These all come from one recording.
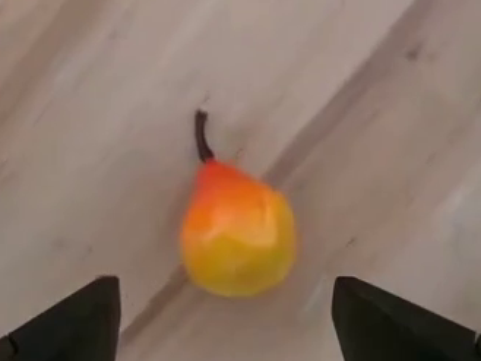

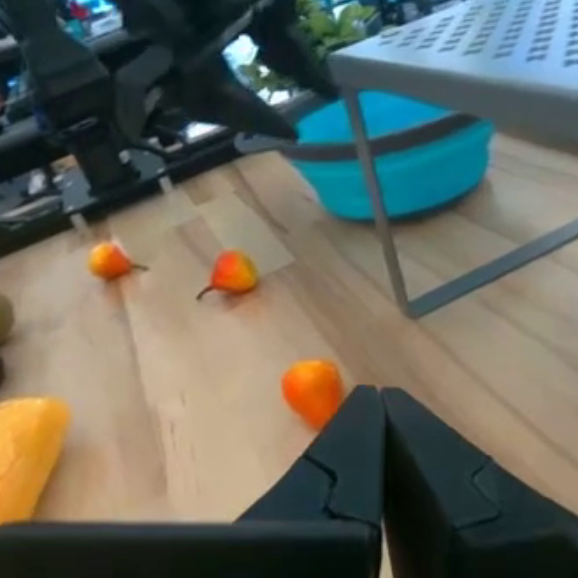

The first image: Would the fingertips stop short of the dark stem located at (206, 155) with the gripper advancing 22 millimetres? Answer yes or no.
yes
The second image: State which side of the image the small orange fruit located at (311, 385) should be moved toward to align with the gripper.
right
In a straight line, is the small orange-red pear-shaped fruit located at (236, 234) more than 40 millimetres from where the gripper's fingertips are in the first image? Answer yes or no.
no
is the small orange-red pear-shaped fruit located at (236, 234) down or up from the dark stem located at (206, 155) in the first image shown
down
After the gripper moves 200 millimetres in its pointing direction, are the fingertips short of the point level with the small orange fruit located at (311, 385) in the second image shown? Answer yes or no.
no
